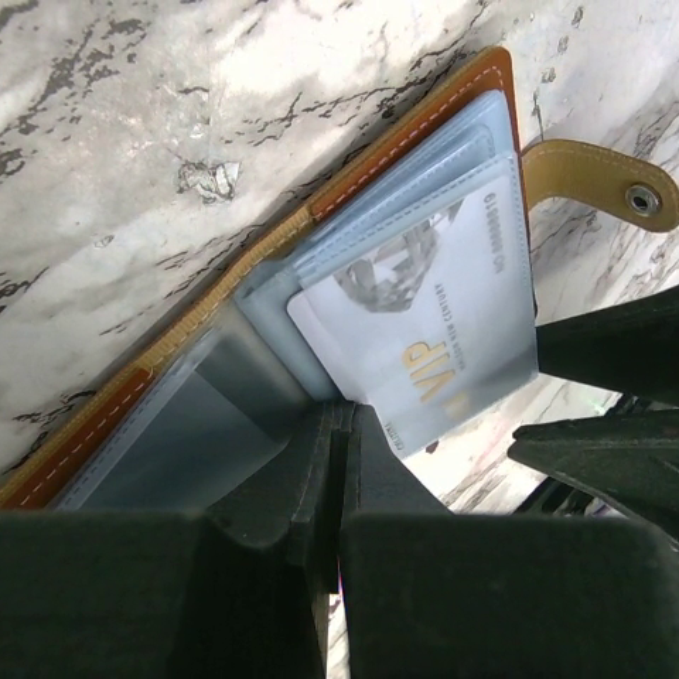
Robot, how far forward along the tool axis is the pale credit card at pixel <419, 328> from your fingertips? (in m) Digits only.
0.010
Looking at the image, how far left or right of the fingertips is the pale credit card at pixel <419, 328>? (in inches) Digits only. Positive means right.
0.7
